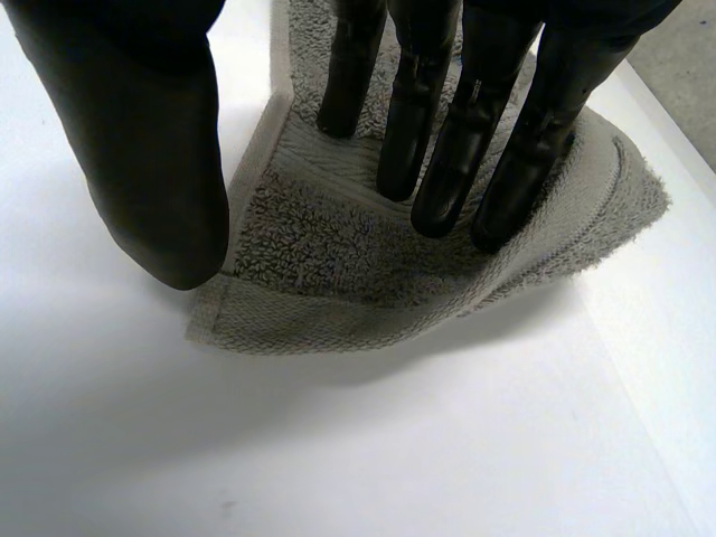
Can you tell how far the spot at pixel (633, 97) is from the camera, in cm?
62.1 centimetres
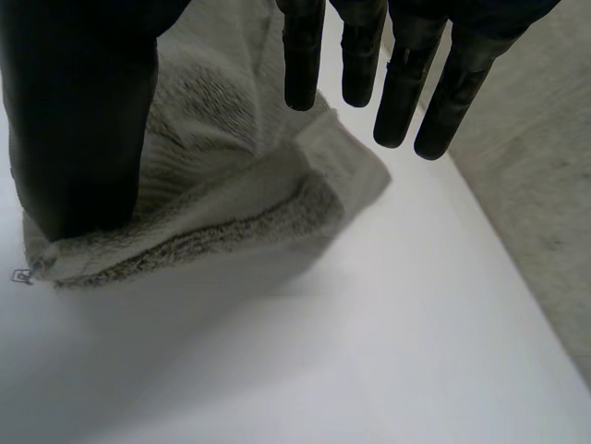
Can you tell how far the spot at pixel (490, 225) is from the camera, in cm?
69.4 centimetres
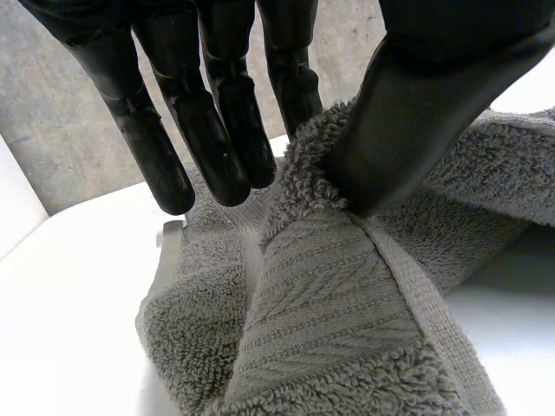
Can you tell how far the spot at pixel (56, 174) is from the camera, in cm?
61.5 centimetres
